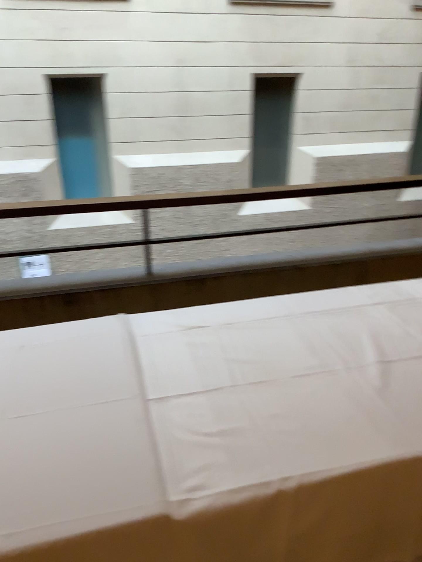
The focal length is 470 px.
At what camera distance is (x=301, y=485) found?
3.22 ft

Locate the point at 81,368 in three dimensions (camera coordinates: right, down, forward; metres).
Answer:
(-0.37, 0.27, 1.35)

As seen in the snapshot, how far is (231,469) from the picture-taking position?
3.29ft

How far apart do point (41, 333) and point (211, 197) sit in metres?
1.30

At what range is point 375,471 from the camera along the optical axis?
1046 mm

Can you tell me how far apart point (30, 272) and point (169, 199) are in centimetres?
82

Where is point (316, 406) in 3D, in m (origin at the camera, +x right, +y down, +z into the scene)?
(0.27, 0.34, 1.20)

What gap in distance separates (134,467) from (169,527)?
15 cm

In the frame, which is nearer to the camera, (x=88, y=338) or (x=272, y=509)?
(x=272, y=509)

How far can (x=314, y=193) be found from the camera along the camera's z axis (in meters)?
2.69

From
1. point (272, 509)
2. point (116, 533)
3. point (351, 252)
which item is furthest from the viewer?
point (351, 252)

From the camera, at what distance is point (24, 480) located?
38.5 inches

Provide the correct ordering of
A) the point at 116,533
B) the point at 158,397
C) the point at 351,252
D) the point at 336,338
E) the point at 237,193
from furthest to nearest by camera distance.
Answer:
1. the point at 351,252
2. the point at 237,193
3. the point at 336,338
4. the point at 158,397
5. the point at 116,533

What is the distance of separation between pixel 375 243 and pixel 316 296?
1.40 m

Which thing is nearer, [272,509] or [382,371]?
[272,509]

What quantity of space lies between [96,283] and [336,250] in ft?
4.87

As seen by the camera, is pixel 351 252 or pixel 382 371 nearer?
pixel 382 371

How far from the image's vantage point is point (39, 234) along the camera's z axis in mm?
2369

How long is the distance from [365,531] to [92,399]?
742 millimetres

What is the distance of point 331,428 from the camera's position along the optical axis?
1121 mm

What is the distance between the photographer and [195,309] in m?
1.69

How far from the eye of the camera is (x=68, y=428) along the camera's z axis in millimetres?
1118

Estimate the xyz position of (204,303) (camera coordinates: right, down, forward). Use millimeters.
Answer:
(-31, 154, 2555)
